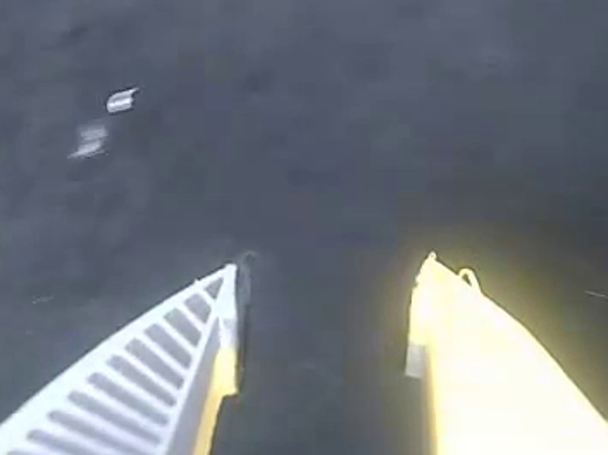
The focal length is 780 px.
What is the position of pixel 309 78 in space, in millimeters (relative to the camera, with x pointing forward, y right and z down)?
(216, 1, -42)

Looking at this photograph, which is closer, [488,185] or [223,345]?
[223,345]

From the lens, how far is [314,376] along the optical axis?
0.763 ft

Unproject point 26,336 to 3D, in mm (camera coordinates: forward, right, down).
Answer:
(224, -77, 30)

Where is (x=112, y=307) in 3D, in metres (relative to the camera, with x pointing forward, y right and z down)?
(0.224, -0.054, 0.022)

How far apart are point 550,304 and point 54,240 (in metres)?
0.144

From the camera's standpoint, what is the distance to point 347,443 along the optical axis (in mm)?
237

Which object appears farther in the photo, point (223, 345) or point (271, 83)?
point (271, 83)

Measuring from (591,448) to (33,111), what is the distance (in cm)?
17.1

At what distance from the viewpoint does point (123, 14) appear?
209 millimetres

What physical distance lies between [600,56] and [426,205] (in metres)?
0.066

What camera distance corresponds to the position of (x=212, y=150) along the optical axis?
218 millimetres

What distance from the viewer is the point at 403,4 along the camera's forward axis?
0.214 m

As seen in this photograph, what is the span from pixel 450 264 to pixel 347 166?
4.2 cm

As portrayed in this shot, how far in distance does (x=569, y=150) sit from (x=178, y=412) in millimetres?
164

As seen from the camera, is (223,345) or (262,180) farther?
(262,180)

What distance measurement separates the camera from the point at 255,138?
218mm

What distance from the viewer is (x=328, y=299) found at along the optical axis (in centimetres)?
22.8

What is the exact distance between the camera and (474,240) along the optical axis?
22.8 centimetres

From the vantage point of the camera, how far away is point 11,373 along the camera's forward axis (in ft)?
0.741

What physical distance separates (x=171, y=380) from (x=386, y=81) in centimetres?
13.5
